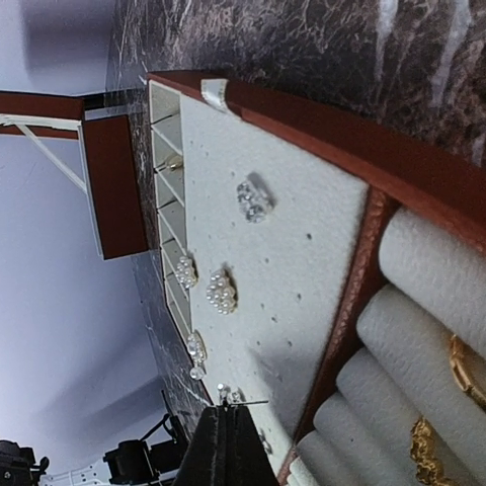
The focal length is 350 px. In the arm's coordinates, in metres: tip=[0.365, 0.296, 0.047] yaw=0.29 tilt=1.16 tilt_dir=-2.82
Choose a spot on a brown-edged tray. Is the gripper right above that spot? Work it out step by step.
Brown-edged tray: at (335, 133)
Where the gripper would land: (266, 404)
Gap right in the picture ≈ 0.008 m
Gap up in the picture ≈ 0.080 m
Picture right, in the arm's axes = (cos(yaw), sin(yaw)) = (cos(0.29), sin(0.29)) = (0.958, 0.286)
Picture up, in the arm's axes = (-sin(yaw), cos(yaw)) = (-0.286, 0.958)
Move = gap right * picture right + gap up * picture up = 0.008 * (0.958, 0.286) + 0.080 * (-0.286, 0.958) = (-0.015, 0.079) m
Goal = tip + move = (0.365, 0.296) + (-0.015, 0.079) = (0.350, 0.375) m
Distance to move = sqrt((-0.015)^2 + 0.079^2) = 0.080 m
Lined up (within 0.02 m)? 0.080 >= 0.02, so no
